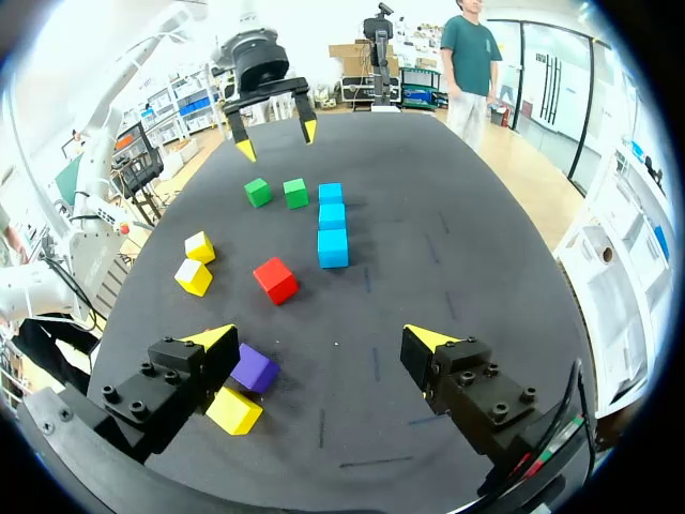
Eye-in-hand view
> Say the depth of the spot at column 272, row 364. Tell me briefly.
Roughly 16.3 centimeters.
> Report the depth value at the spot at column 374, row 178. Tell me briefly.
35.6 centimeters, roughly.
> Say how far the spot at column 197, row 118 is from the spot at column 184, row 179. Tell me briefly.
They're about 230.5 centimeters apart.
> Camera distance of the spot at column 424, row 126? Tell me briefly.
About 51.7 centimeters.
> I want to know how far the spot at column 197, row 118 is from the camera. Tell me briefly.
Its depth is about 338.2 centimeters.
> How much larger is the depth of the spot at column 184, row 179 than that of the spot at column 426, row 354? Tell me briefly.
By about 213.7 centimeters.
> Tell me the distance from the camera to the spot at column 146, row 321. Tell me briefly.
Around 21.7 centimeters.
